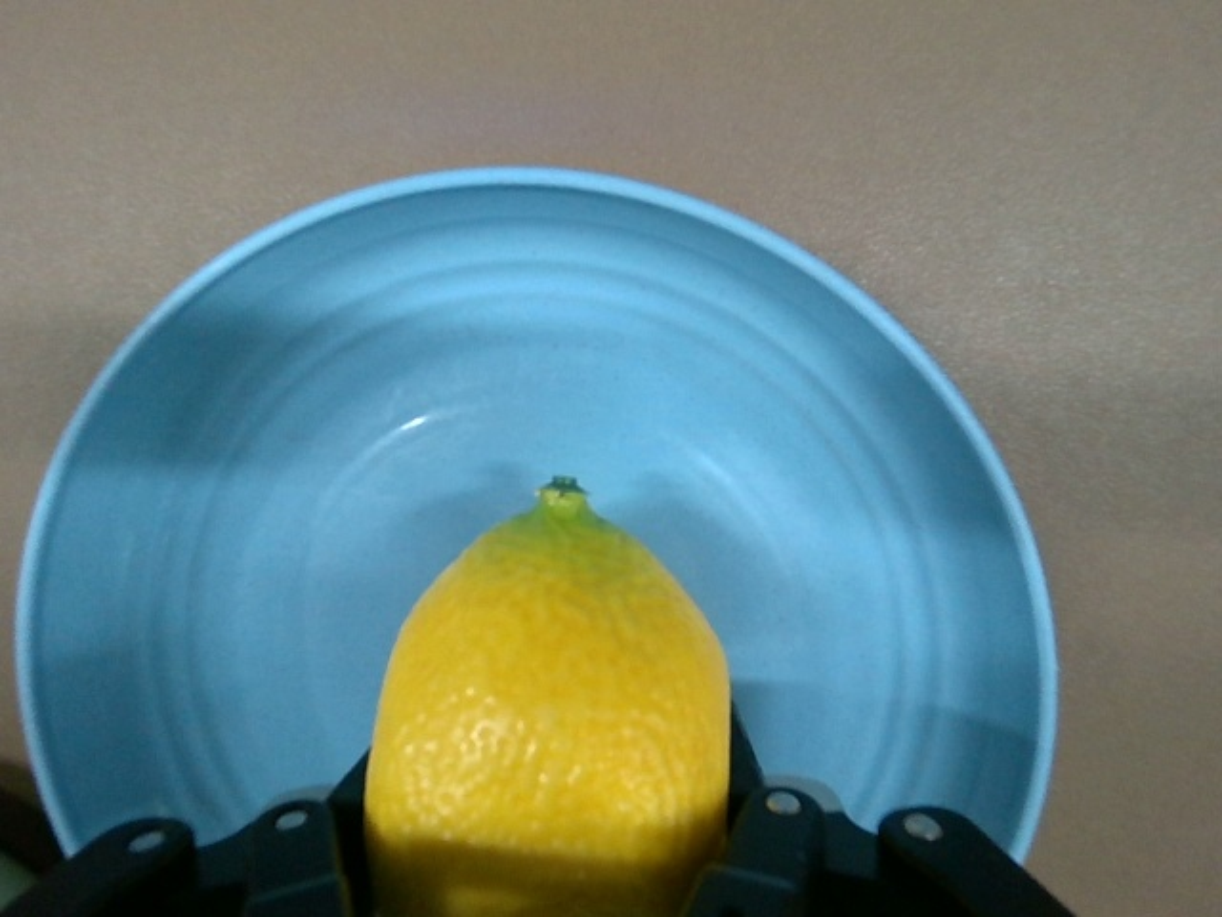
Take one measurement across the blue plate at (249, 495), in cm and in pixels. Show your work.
Real span ≈ 18.4 cm
Opposite edges: (34, 508), (1025, 518)
Span in pixels = sqrt((1025 - 34)^2 + (518 - 508)^2) = 991 px
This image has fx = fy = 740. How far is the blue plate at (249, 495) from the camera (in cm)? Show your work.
Distance = focal length * real span / span in pixels = 740 * 18.4 / 991 = 13.7 cm
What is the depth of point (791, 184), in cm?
14.8
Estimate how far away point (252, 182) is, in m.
0.155
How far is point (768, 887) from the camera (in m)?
0.088
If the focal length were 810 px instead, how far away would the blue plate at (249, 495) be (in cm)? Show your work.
Distance = focal length * real span / span in pixels = 810 * 18.4 / 991 = 15.0 cm
